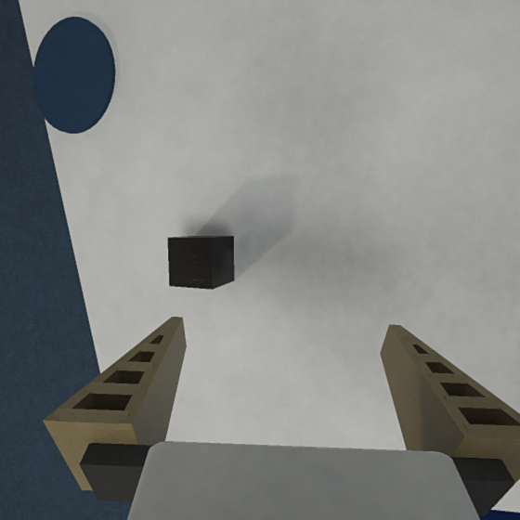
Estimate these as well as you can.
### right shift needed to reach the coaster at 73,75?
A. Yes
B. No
B

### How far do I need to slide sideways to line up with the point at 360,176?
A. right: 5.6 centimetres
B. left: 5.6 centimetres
A

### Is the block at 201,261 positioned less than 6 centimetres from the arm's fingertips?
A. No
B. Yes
A

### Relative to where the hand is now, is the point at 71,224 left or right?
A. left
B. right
A

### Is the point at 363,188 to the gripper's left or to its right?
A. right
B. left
A

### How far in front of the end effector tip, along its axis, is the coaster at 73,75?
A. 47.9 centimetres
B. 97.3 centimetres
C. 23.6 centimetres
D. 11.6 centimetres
C

